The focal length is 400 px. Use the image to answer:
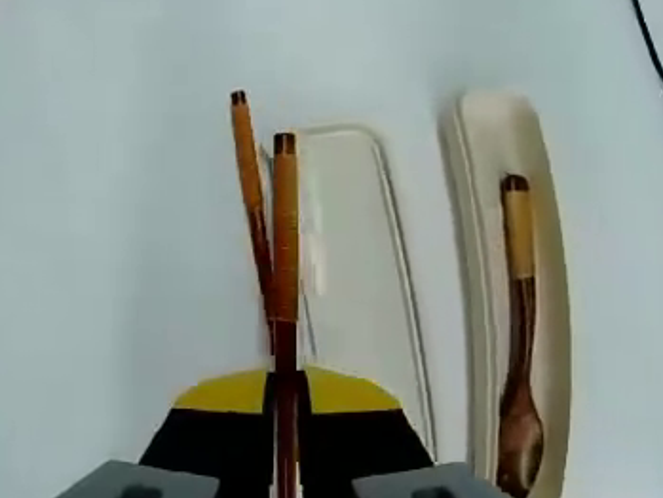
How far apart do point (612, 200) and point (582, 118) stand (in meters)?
0.06

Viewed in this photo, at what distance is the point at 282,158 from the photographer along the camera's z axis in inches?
5.41

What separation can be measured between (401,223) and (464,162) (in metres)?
0.05

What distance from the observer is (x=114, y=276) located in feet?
0.55

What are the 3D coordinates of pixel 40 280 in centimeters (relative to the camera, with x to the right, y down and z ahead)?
(-14.0, 2.1, 16.0)

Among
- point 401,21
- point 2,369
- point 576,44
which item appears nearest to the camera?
point 2,369

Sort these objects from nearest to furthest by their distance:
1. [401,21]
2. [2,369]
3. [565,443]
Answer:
[2,369] → [565,443] → [401,21]

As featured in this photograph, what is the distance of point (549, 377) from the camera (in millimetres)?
183

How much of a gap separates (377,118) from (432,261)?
0.08 meters

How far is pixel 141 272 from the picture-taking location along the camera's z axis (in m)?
0.17

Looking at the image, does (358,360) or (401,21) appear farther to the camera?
(401,21)

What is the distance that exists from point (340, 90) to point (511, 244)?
0.391ft

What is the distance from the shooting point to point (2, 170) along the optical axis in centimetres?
16.0

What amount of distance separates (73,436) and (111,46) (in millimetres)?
211

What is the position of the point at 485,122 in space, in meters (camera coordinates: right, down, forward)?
(0.086, -0.066, 0.202)

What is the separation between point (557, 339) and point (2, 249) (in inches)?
11.44

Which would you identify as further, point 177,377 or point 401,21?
point 401,21

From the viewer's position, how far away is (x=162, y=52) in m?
0.18

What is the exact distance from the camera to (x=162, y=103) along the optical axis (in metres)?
0.18

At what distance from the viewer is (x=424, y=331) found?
189 mm

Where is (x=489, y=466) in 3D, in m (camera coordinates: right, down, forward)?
(0.084, 0.114, 0.175)

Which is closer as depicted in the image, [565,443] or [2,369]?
[2,369]

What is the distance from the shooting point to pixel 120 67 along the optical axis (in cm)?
17.7
